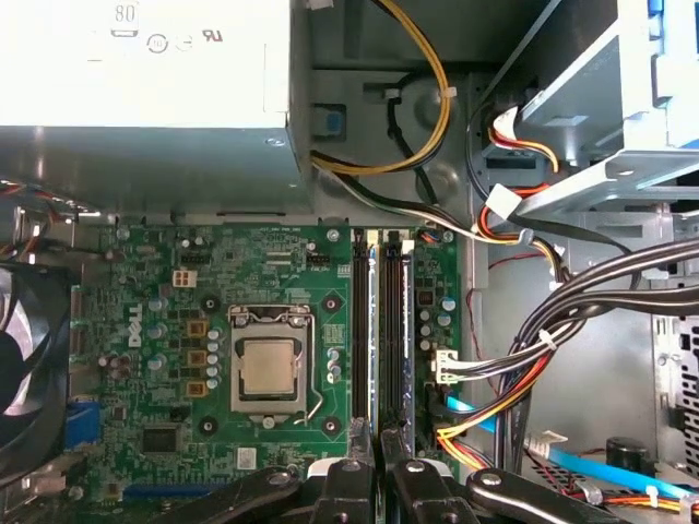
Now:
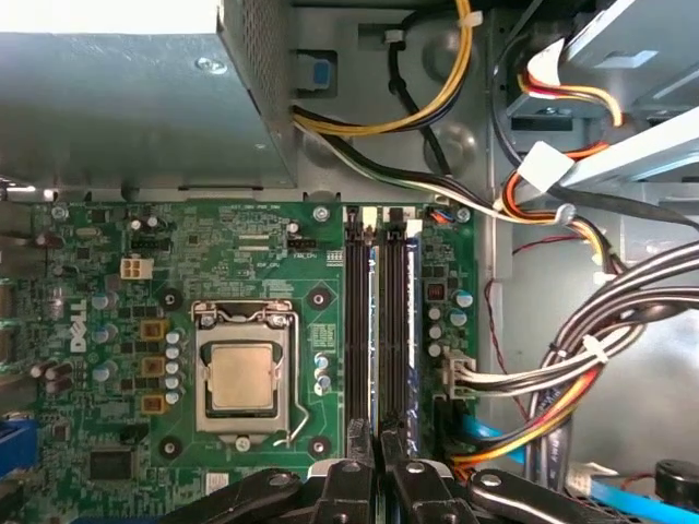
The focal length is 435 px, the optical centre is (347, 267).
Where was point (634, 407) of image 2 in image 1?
[592, 397]
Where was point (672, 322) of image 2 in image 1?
[622, 325]
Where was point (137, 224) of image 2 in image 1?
[186, 243]
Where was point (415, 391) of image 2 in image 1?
[409, 377]
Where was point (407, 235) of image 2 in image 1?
[403, 252]
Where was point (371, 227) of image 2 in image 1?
[374, 246]
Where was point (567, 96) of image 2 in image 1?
[521, 148]
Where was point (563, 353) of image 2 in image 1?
[524, 344]
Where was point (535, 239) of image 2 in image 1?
[507, 256]
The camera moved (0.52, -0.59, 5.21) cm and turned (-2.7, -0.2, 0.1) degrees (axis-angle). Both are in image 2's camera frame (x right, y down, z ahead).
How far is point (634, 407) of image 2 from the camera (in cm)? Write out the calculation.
Match in image 1: (592, 397)
Lens distortion: small
Without the rotation = (592, 397) rotated by (2.7, 0.2, -0.1) degrees = (591, 375)
Shift in x = 591 − 634 = -43 px
Pixels from centre = 591 − 347 = 244 px
Depth = (focal length × move right − pixels from centre × move ahead) ÷ shift = (435 × 0.52 − 244 × 5.21) ÷ (-43) = (226.2 − 1271.24) ÷ (-43) = -1045.04 ÷ (-43) = 24.3 cm
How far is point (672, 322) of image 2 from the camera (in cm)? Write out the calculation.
Match in image 1: (622, 325)
Lens distortion: small
Without the rotation = (622, 325) rotated by (2.7, 0.2, -0.1) degrees = (623, 304)
Shift in x = 623 − 672 = -49 px
Pixels from centre = 623 − 347 = 276 px
Depth = (focal length × move right − pixels from centre × move ahead) ÷ shift = (435 × 0.52 − 276 × 5.21) ÷ (-49) = (226.2 − 1437.96) ÷ (-49) = -1211.76 ÷ (-49) = 24.7 cm
